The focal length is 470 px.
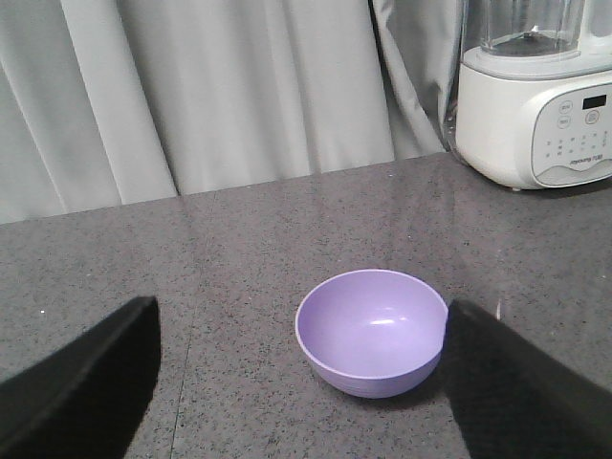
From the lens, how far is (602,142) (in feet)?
1.989

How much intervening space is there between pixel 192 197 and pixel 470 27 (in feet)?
1.703

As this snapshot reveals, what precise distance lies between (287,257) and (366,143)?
0.291m

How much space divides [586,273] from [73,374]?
1.813 ft

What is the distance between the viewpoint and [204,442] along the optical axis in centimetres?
40.0

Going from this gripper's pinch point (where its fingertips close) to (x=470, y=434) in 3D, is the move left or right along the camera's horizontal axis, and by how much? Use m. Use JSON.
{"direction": "right", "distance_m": 0.036}

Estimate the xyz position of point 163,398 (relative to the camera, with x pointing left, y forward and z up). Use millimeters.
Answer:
(131, 446, -172)

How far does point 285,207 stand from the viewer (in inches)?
28.79

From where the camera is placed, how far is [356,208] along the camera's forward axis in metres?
0.699

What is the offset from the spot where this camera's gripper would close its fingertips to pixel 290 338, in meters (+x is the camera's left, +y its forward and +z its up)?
(0.015, 0.367, -0.097)

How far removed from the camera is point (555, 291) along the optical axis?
49.7 cm

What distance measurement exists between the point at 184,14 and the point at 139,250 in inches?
13.67

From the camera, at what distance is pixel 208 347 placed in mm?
494

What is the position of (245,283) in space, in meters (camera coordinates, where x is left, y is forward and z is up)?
(0.073, 0.581, -0.085)

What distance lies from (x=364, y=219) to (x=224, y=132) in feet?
0.932

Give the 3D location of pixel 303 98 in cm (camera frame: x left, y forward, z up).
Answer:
(0.2, 77.6, 18.9)

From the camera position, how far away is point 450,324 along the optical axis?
11.3 centimetres

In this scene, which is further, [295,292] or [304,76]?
[304,76]

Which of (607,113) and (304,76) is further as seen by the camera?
(304,76)

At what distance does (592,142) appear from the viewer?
0.603 metres

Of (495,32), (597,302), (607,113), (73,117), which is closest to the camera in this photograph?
(597,302)

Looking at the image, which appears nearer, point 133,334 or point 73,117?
point 133,334

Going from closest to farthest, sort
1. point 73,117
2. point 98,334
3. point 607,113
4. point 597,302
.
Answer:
point 98,334, point 597,302, point 607,113, point 73,117

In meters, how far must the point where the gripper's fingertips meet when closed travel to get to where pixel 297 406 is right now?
0.326

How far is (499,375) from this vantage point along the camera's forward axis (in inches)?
3.56

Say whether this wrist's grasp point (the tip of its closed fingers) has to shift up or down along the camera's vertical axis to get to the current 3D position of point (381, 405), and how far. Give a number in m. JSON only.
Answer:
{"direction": "down", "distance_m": 0.132}
